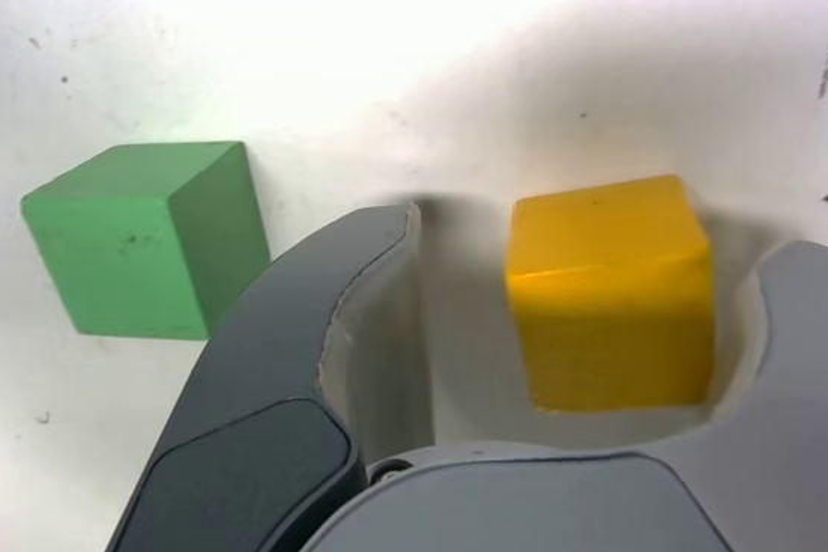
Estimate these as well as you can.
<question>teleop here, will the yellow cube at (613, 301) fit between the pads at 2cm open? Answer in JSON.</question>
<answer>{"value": false}</answer>
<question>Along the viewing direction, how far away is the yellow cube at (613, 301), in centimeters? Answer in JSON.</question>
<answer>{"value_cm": 11.9}</answer>
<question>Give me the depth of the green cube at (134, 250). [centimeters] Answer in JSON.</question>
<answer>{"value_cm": 13.7}</answer>
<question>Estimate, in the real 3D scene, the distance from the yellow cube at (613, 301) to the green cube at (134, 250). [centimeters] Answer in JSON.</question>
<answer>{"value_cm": 10.8}</answer>
